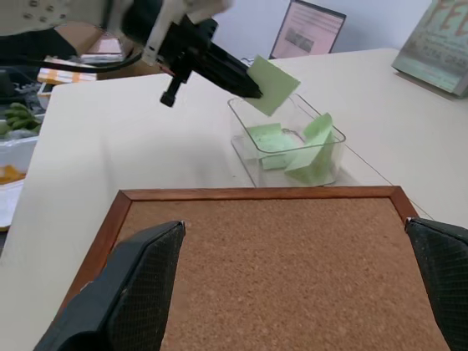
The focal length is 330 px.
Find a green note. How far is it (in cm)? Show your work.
Position in the image: (277, 83)
Endpoints: (254, 106), (279, 68)
Size in the image = sqrt((279 - 254)**2 + (106 - 68)**2) = 45 px
True size ~ 4.8 cm
Depth = focal length * true size / size in the image = 330 * 4.8 / 45 = 35.2 cm
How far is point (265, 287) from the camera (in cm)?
24.2
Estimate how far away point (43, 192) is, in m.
0.34
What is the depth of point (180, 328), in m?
0.22
